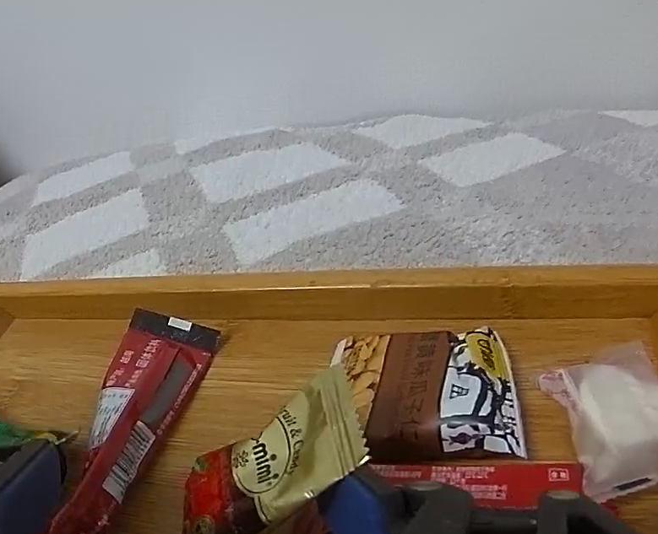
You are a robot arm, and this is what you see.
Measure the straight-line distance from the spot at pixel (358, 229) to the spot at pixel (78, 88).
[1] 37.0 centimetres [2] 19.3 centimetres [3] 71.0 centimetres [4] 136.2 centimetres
[1]
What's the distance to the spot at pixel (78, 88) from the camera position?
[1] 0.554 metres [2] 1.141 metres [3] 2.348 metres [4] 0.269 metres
[1]
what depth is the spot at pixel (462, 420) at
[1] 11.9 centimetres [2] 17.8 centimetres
[2]
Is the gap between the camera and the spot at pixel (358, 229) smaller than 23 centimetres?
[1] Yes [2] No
[2]
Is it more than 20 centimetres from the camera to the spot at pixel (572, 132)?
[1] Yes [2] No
[1]
